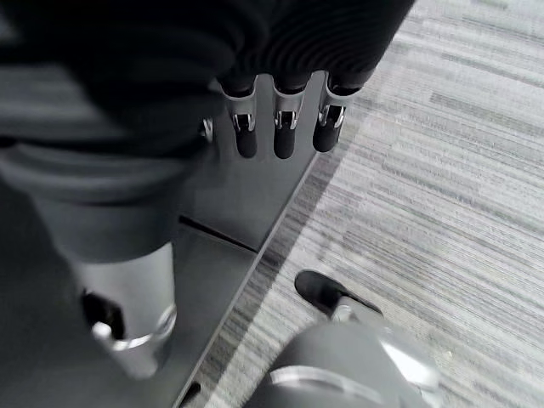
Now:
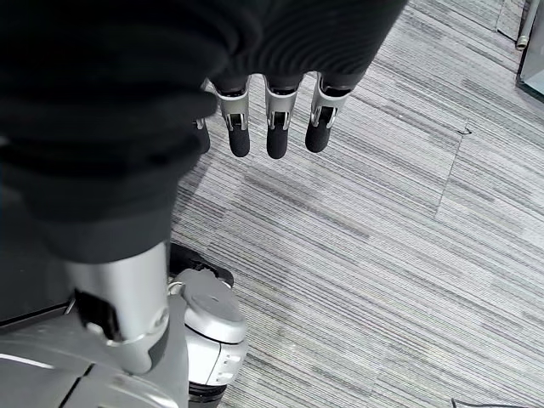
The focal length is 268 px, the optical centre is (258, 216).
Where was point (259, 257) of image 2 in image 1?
[402, 250]
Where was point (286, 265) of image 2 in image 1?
[435, 260]
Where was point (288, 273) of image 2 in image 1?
[437, 269]
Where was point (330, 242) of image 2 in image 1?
[492, 237]
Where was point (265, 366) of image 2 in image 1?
hidden
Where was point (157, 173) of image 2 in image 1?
on the gripper
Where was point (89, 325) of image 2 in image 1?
on the gripper
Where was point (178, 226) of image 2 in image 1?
[314, 215]
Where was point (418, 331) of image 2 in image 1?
out of view
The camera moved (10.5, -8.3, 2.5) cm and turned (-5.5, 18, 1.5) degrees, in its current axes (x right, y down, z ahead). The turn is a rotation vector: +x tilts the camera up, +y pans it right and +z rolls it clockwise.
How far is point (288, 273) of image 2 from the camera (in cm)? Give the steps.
Same point in image 1: (437, 269)
Lens distortion: small
With the camera's turn undone = (437, 269) rotated by (5.5, -18, -1.5) degrees = (333, 234)
Parallax in x = 333 - 288 = 45 px
Pixels from centre = 333 - 258 = 75 px
Depth = (focal length * move right - pixels from centre * move ahead) / parallax = (268 * 10.5 - 75 * 2.5) / 45 = (2814 - 187.5) / 45 = 2626.5 / 45 = 58.4 cm
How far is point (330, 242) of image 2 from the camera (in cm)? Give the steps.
Same point in image 1: (492, 237)
Lens distortion: small
With the camera's turn undone = (492, 237) rotated by (5.5, -18, -1.5) degrees = (372, 206)
Parallax in x = 372 - 330 = 42 px
Pixels from centre = 372 - 258 = 114 px
Depth = (focal length * move right - pixels from centre * move ahead) / parallax = (268 * 10.5 - 114 * 2.5) / 42 = (2814 - 285) / 42 = 2529 / 42 = 60.2 cm
